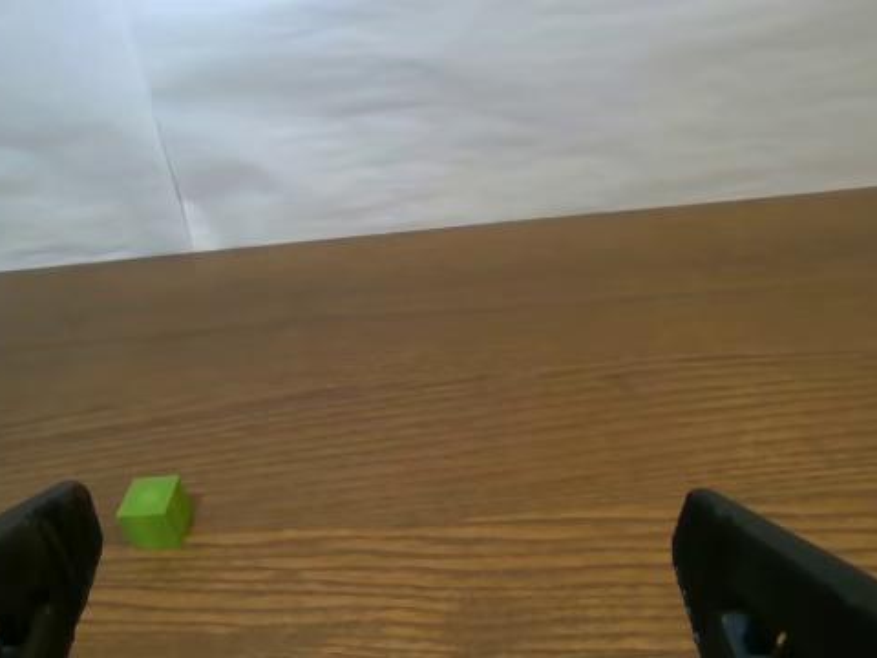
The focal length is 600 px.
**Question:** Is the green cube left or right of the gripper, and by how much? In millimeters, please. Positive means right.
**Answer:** -124

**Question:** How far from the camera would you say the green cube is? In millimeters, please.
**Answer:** 315

